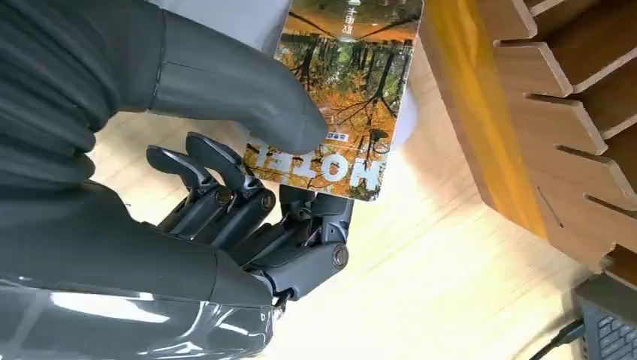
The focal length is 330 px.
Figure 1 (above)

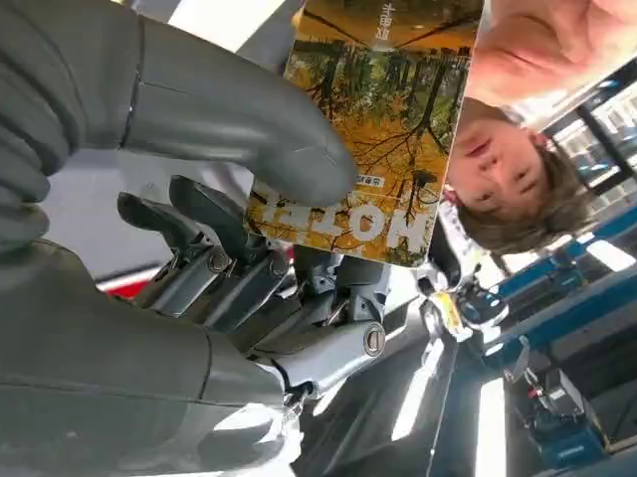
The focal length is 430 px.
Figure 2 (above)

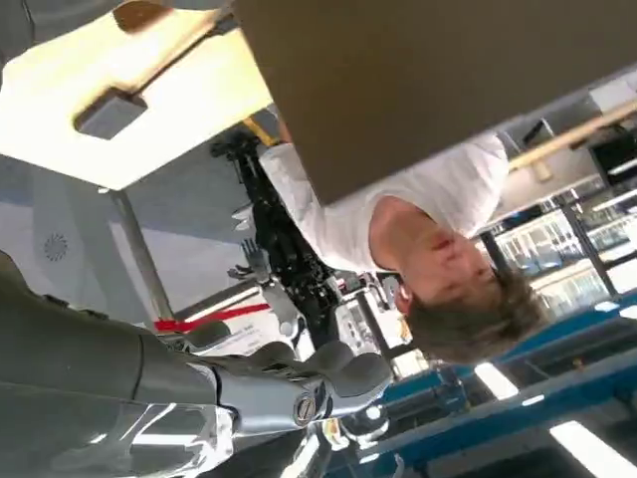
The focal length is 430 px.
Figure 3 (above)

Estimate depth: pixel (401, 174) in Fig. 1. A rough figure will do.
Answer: 27 centimetres
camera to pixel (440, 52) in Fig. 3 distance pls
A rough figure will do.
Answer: 27 centimetres
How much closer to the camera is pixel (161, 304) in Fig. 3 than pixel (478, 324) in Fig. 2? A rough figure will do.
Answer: 23 centimetres
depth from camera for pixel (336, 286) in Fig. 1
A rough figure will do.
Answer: 29 centimetres
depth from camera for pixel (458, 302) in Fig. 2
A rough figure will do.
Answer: 174 centimetres
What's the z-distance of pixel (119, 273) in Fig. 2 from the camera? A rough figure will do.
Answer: 213 centimetres
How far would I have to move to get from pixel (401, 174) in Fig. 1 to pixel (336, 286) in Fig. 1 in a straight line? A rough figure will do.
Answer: 12 centimetres
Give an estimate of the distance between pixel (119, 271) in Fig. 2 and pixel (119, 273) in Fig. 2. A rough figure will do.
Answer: 1 centimetre
